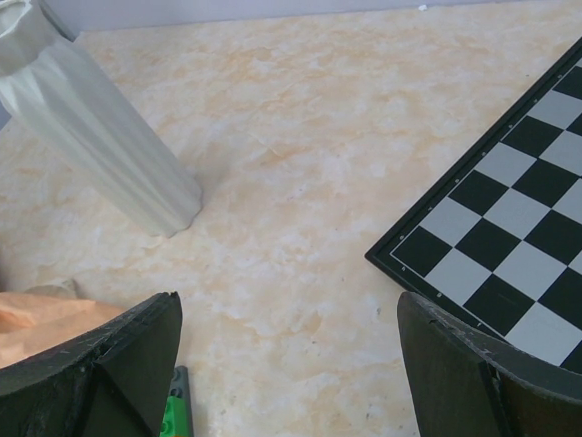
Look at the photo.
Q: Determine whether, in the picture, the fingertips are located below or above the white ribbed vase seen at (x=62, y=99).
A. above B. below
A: B.
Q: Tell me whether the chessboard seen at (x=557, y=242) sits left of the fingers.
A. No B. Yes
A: A.
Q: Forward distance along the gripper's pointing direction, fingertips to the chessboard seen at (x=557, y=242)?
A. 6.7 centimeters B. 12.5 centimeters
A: B.
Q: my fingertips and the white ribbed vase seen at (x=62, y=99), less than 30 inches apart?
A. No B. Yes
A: B.
